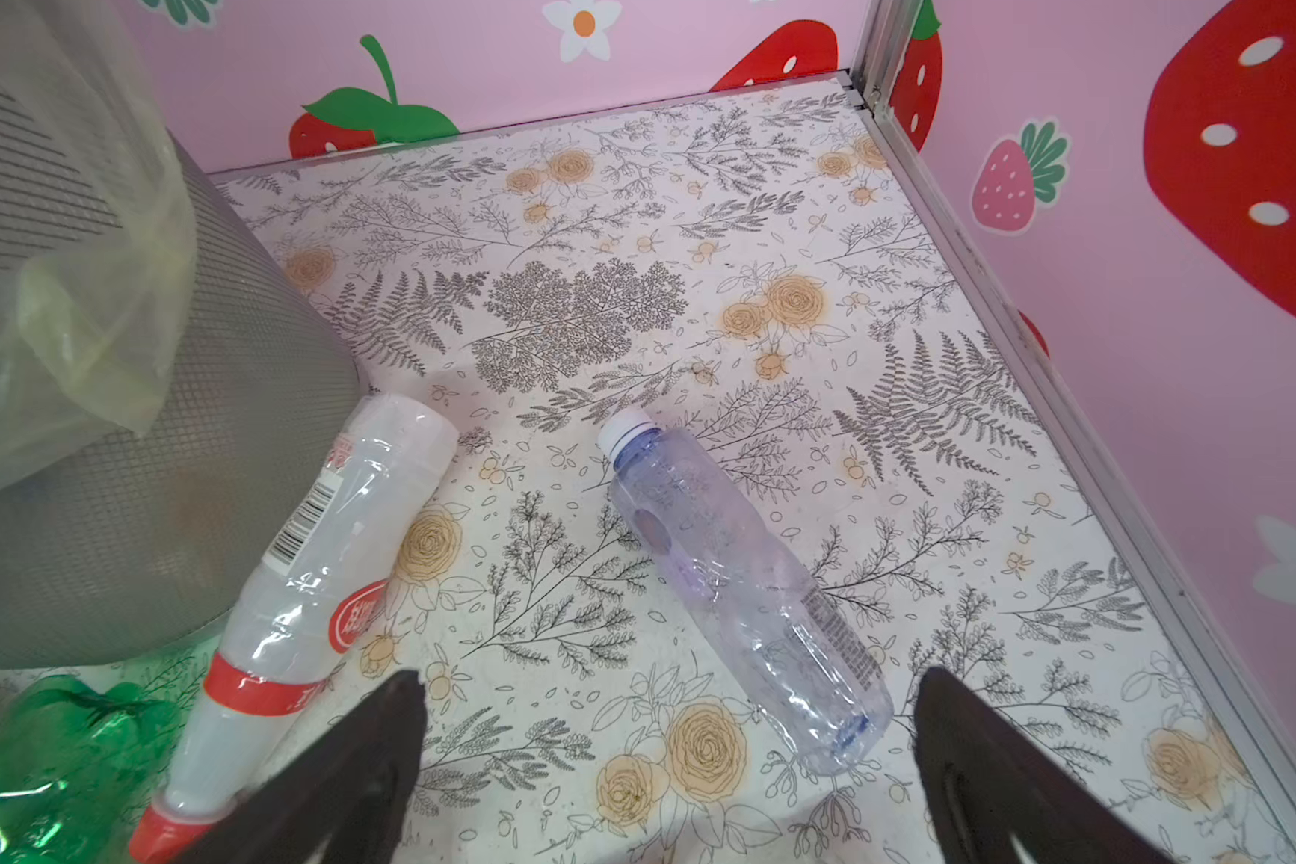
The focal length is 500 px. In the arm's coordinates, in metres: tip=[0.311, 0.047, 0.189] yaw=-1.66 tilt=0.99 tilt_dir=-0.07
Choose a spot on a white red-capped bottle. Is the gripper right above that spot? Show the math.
White red-capped bottle: at (312, 595)
Where the gripper would land: (676, 715)
Gap right in the picture ~ -0.165 m
Gap up in the picture ~ 0.046 m
Picture right, in the arm's axes = (cos(yaw), sin(yaw)) = (cos(-1.66), sin(-1.66)) = (-0.089, -0.996)
Picture up, in the arm's axes = (-sin(yaw), cos(yaw)) = (0.996, -0.089)
Move = gap right * picture right + gap up * picture up = -0.165 * (-0.089, -0.996) + 0.046 * (0.996, -0.089) = (0.061, 0.160) m
Target = tip + move = (0.311, 0.047) + (0.061, 0.160) = (0.372, 0.207) m
Distance to move = sqrt(0.061**2 + 0.160**2) = 0.171 m
Lined up (within 0.02 m)? 0.171 >= 0.02, so no
